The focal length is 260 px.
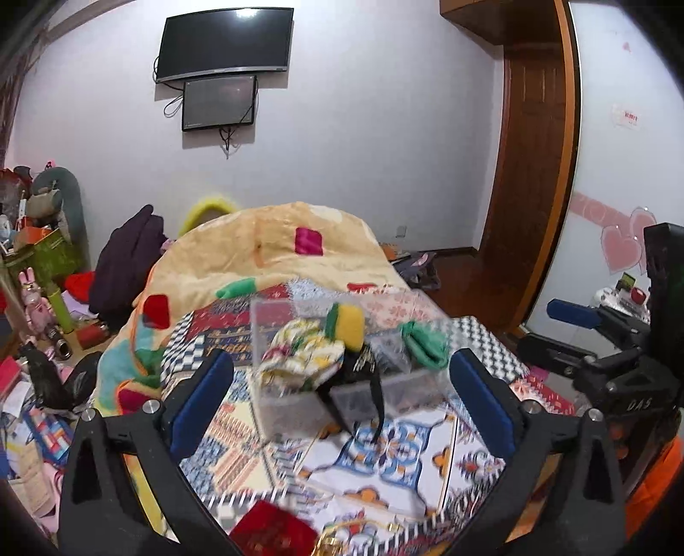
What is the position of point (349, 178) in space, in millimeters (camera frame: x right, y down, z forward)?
(40, -610, 1562)

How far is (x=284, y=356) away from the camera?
21.2 cm

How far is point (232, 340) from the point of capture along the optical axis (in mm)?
363

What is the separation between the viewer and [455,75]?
1.383 meters

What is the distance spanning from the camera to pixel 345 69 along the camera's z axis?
1.190 meters

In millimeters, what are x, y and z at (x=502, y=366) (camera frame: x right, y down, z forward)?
(263, 149, 357)

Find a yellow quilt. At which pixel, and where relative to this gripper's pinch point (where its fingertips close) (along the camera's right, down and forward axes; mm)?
[274,252], offset (-187, -99, 571)

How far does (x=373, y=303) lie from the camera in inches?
15.28

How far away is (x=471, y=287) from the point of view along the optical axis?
5.825ft

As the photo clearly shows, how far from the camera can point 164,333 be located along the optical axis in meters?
0.492

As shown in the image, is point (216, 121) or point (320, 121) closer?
point (216, 121)

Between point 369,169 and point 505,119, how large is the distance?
133.7cm

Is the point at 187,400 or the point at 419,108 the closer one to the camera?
the point at 187,400

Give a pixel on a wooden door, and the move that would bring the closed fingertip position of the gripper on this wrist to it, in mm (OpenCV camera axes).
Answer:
[530,163], offset (1416, -886, 1335)

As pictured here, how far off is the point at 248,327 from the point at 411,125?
1669mm

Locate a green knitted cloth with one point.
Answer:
(423, 344)

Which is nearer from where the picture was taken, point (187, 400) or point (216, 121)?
point (187, 400)

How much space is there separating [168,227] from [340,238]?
1.144 m

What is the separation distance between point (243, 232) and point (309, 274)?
0.239 meters

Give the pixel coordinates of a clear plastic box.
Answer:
(299, 400)

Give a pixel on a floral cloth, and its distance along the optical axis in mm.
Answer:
(299, 353), 209 mm

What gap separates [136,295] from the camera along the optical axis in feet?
1.859
